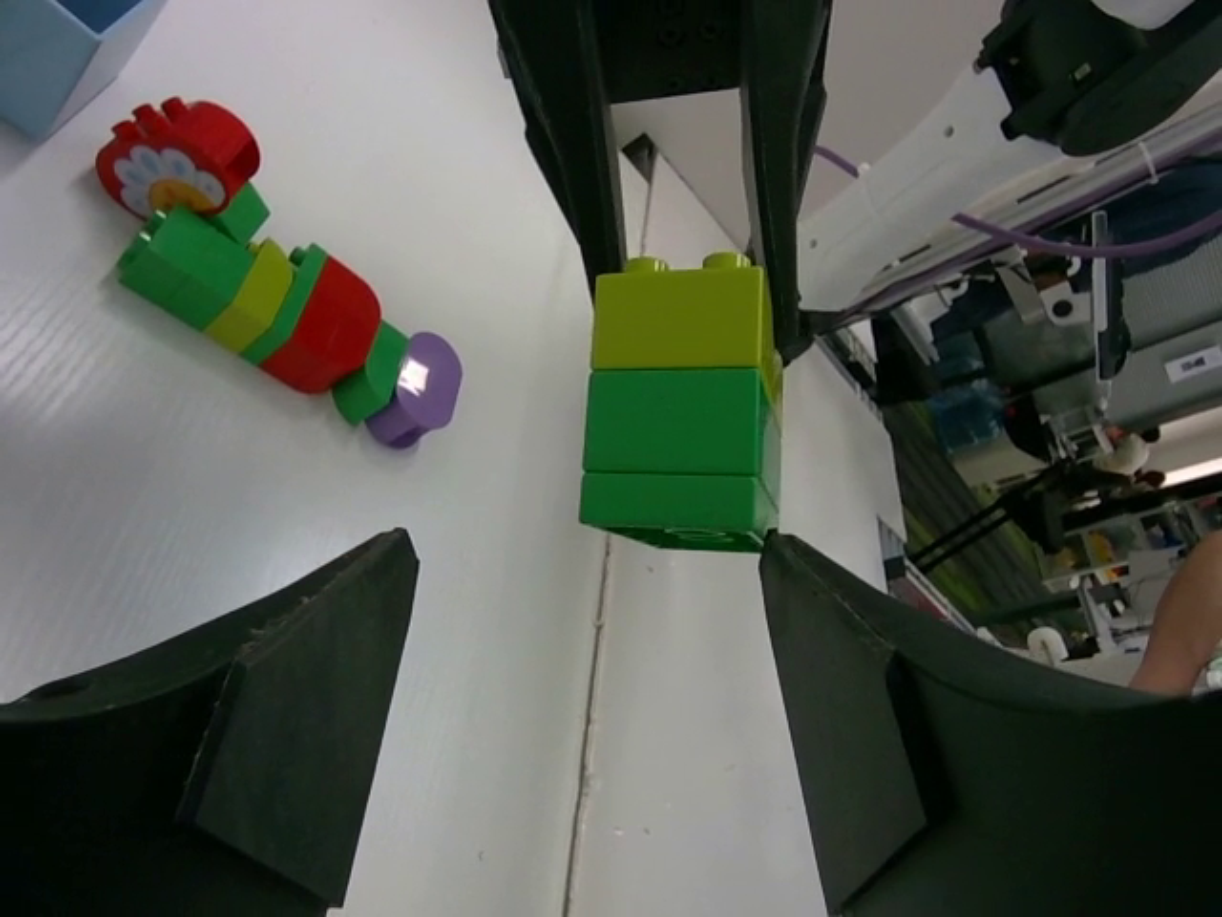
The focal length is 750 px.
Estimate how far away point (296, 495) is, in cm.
36.1
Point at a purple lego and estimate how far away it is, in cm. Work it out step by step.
Pixel: (430, 373)
Opposite edges: (394, 448), (448, 344)
Size in pixels = √((448 − 394)² + (448 − 344)²) = 117 px
Actual size ≈ 6.8 cm
Depth = focal length × actual size / size in pixels = 750 × 6.8 / 117 = 43.6 cm
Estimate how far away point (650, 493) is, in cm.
13.3
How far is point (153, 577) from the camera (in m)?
0.299
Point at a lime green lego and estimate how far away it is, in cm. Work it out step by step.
Pixel: (363, 392)
Opposite edges: (345, 416), (403, 336)
Size in pixels = √((403 − 345)² + (416 − 336)²) = 99 px
Actual size ≈ 5.3 cm
Depth = focal length × actual size / size in pixels = 750 × 5.3 / 99 = 40.2 cm
